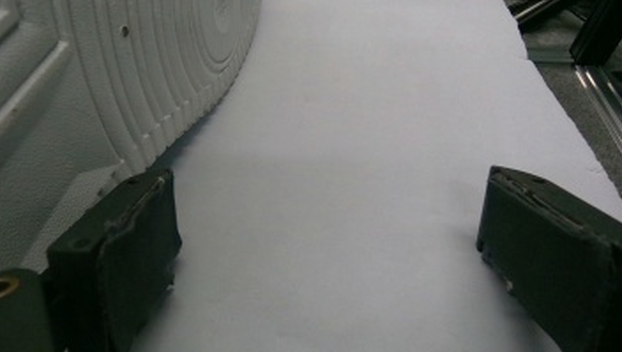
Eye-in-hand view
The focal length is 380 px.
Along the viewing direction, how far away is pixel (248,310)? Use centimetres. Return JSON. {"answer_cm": 9.5}
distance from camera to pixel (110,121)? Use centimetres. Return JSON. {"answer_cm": 8.5}
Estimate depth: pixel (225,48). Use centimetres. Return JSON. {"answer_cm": 13.5}
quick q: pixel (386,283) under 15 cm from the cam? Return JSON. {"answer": true}
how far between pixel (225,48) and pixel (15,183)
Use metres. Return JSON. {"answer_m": 0.086}
